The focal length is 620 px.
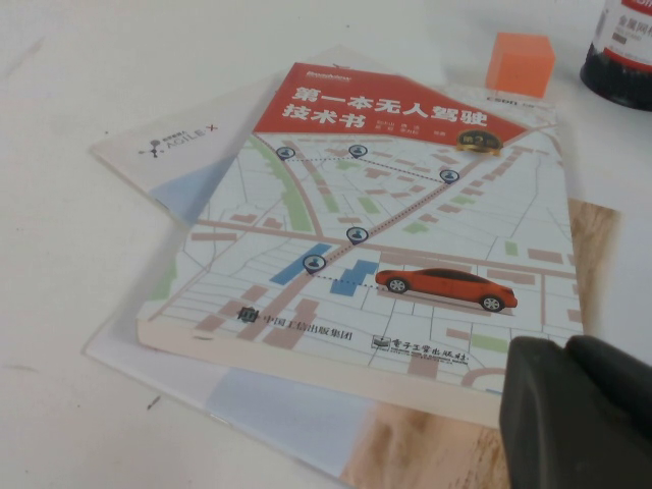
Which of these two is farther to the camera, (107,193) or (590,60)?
(590,60)

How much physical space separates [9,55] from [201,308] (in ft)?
1.109

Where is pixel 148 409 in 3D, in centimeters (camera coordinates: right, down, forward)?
(-7.4, 6.5, 25.5)

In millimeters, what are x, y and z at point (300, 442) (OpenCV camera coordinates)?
(-11, 74, 240)

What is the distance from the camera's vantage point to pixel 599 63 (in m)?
0.459

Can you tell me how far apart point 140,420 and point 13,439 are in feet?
0.165

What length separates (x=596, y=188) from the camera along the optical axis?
370mm

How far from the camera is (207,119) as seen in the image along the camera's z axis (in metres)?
0.420

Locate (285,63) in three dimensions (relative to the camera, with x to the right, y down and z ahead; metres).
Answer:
(-0.033, -0.146, 0.486)

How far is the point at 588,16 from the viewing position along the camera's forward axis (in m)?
0.573

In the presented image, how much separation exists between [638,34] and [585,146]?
88 mm

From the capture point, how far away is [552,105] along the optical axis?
0.432m

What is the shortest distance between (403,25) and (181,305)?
1.216 feet

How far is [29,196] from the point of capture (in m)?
0.360

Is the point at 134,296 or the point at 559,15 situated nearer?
the point at 134,296

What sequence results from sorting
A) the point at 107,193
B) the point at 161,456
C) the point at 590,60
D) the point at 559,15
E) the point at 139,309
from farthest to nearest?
1. the point at 559,15
2. the point at 590,60
3. the point at 107,193
4. the point at 139,309
5. the point at 161,456

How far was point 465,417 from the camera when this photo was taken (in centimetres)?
24.2

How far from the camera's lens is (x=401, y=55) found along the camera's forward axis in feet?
1.648

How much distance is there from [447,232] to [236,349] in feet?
0.408

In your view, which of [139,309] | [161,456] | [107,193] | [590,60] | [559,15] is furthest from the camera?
[559,15]

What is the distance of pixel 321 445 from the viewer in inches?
9.40

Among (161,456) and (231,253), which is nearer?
(161,456)

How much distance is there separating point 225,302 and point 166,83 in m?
0.245
